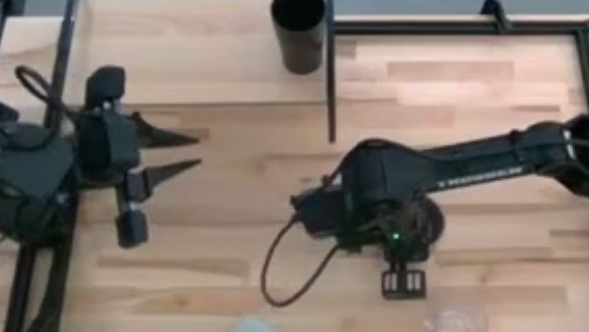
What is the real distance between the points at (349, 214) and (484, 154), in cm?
16.9
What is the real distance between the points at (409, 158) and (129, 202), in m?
0.295
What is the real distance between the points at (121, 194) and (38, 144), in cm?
13.2
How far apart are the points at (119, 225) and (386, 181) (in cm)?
27.6
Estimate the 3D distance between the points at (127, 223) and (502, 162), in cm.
38.3
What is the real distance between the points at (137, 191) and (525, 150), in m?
0.398
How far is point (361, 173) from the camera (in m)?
0.710
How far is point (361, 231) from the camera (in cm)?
84.2
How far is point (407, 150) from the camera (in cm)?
71.1
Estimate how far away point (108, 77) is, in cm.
67.7
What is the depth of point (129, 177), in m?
0.664
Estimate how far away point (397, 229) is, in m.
0.801
